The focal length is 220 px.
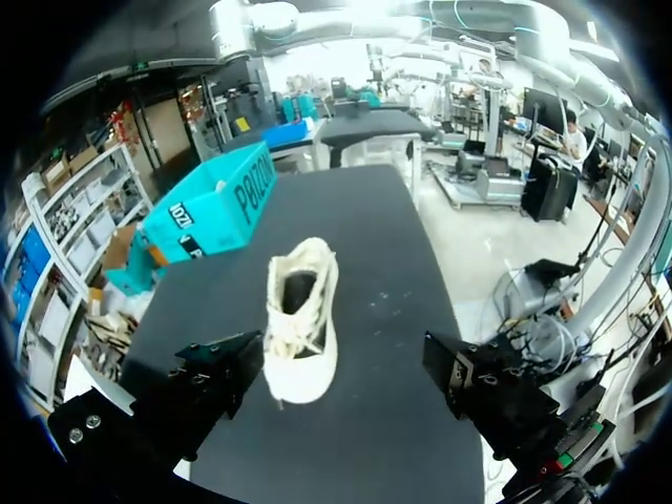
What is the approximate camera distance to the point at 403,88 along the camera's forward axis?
3.523 m

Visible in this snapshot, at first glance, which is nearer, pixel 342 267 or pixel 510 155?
pixel 342 267

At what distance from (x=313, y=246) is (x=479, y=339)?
35.89 inches

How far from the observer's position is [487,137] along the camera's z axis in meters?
1.520

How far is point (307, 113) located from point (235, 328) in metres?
1.907

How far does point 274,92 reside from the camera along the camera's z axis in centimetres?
148.2

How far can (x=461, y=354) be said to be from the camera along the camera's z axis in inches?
2.82

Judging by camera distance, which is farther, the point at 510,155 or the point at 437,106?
the point at 437,106

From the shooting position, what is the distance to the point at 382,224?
0.479 meters

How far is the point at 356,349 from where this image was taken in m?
0.288

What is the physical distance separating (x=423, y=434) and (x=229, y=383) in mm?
247

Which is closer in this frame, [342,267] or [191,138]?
[342,267]

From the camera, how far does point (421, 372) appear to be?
0.249 meters

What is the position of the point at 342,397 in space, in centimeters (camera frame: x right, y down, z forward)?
(0.0, 17.5, 24.1)

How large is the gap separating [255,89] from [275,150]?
1002 millimetres

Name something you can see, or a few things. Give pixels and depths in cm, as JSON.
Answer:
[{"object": "shoe", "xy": [302, 327], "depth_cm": 24.3}]

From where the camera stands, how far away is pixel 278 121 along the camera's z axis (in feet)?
5.308

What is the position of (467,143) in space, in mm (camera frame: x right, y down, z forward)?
(1313, -1204, 1832)
